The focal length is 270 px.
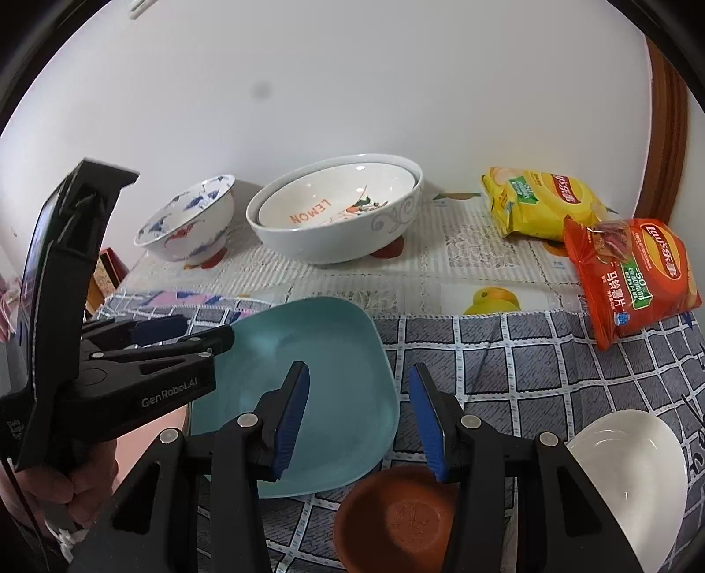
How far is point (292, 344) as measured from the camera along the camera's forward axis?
0.692 feet

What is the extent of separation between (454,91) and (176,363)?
1.288ft

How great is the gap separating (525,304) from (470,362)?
2.92 inches

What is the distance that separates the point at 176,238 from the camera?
274mm

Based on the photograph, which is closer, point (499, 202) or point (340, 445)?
point (340, 445)

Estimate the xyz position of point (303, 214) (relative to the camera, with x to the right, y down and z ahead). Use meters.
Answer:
(-0.071, -0.112, 0.335)

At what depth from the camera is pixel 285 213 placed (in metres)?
0.318

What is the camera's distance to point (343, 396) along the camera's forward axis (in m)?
0.177

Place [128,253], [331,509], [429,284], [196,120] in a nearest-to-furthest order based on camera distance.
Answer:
[331,509]
[429,284]
[196,120]
[128,253]

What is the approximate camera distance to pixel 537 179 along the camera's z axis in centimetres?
24.5

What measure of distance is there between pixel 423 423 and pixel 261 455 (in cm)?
5.7

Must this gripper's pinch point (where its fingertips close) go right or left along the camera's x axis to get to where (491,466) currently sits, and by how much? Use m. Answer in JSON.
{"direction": "right", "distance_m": 0.034}

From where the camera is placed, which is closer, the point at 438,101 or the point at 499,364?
the point at 499,364

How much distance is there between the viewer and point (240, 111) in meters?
0.303

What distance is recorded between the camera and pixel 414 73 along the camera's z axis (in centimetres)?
24.8

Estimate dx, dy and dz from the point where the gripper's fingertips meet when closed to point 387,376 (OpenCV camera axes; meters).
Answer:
(0.016, 0.009, 0.030)

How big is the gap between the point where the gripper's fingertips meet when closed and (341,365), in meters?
0.066

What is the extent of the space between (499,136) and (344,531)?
0.435m

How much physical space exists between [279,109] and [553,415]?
1.489 ft

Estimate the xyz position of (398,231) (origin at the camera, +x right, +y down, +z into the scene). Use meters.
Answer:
(0.037, -0.064, 0.242)

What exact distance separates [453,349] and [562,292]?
124mm

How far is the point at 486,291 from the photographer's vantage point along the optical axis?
209 mm

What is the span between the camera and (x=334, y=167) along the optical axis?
33.9 cm

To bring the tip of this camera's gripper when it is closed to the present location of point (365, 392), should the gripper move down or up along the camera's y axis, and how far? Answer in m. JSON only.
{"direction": "down", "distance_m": 0.025}

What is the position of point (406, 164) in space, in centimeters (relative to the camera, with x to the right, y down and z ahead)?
(5.7, -16.0, 28.8)

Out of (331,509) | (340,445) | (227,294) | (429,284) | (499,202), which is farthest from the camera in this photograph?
(227,294)
